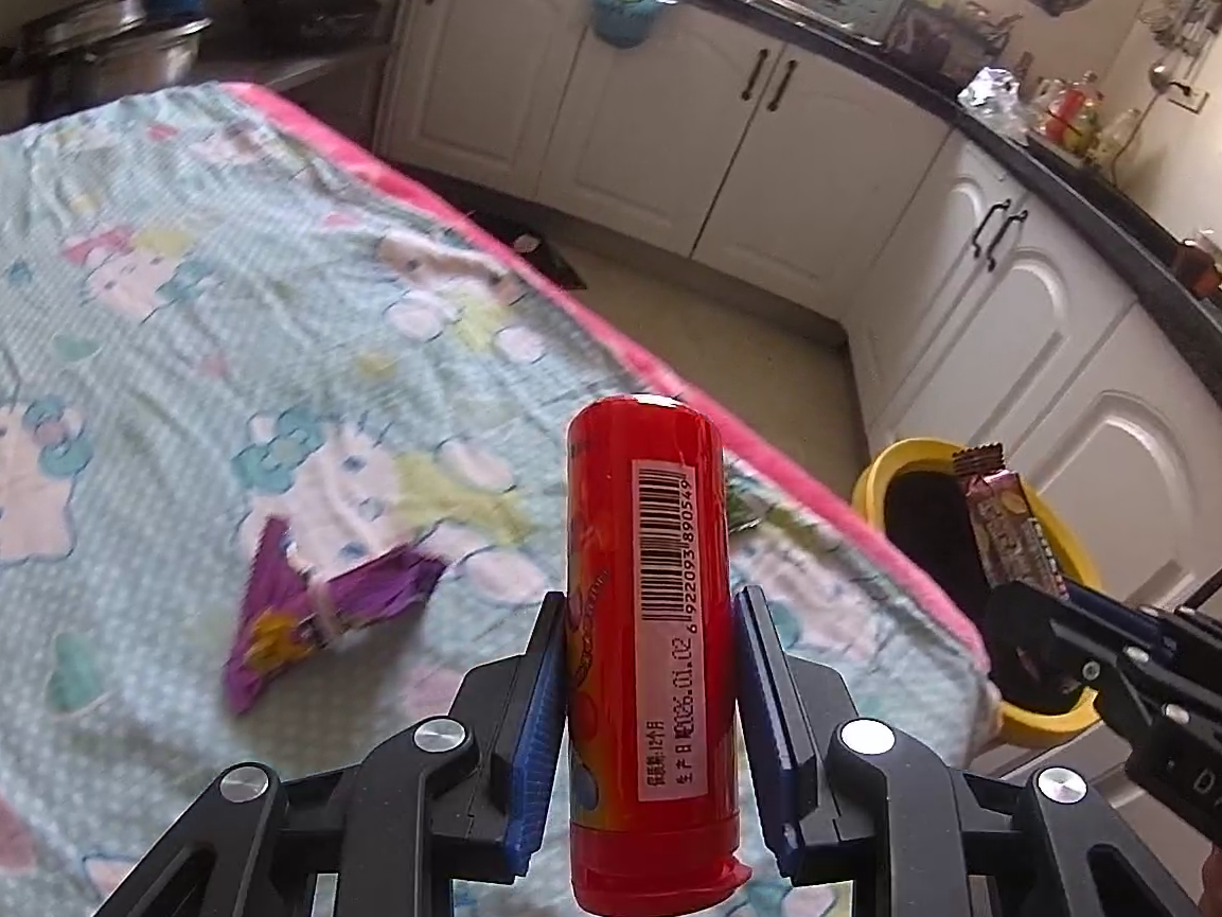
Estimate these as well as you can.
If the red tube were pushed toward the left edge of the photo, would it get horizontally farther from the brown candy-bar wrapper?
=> yes
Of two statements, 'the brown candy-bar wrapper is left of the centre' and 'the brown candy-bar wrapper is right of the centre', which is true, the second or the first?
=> the second
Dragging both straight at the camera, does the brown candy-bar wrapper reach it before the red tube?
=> no
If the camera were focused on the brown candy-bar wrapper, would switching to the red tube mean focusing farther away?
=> no
